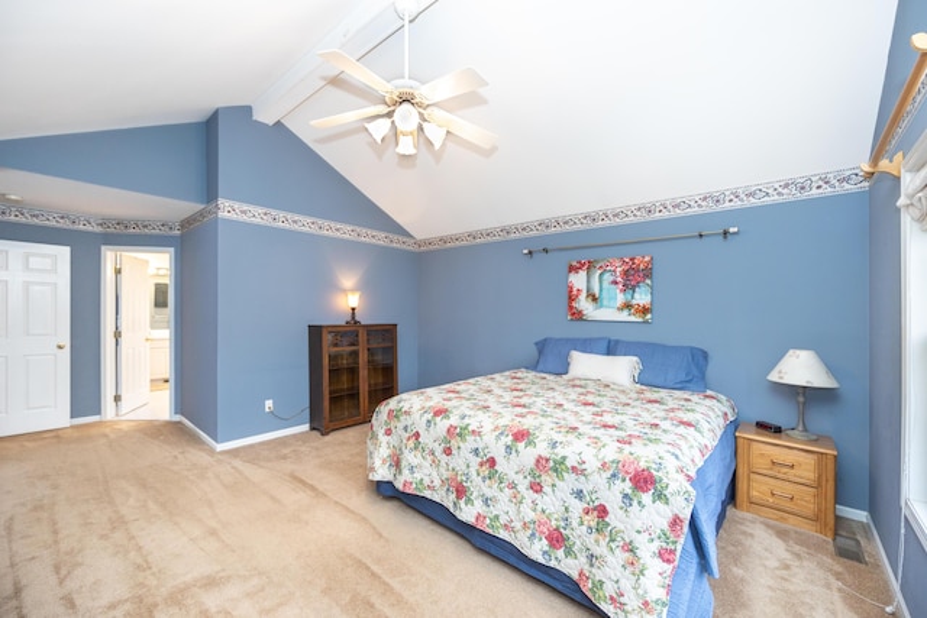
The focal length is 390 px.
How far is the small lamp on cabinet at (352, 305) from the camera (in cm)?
436.3
